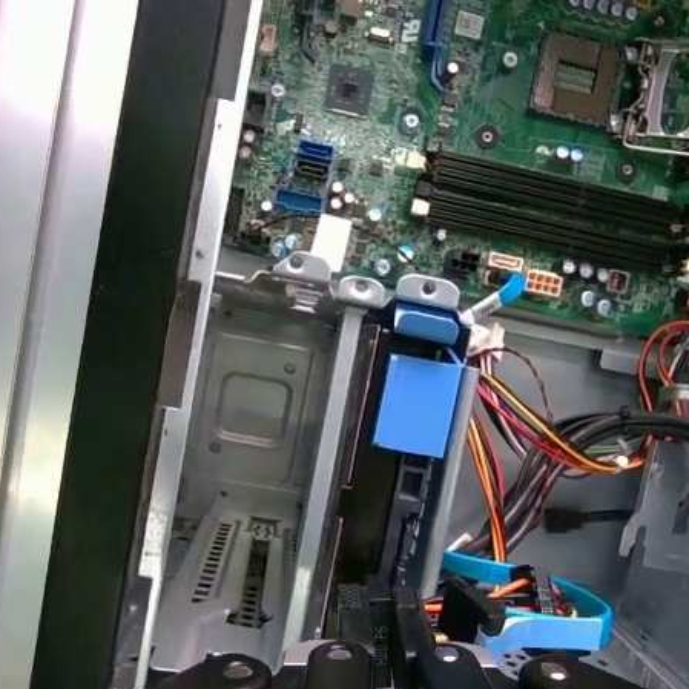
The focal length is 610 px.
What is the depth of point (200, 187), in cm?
14.7
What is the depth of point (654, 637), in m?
0.299
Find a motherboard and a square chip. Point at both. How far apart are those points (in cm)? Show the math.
Motherboard: at (428, 137), depth ~ 29.5 cm
Square chip: at (579, 69), depth ~ 30.0 cm
Gap in the image plane ~ 8.4 cm
Depth gap = 30.0 - 29.5 = 0.5 cm
Straight-line distance = sqrt(gap in the image plane**2 + depth gap**2) = sqrt(8.4**2 + 0.5**2) = 8.4 cm
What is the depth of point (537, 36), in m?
0.299
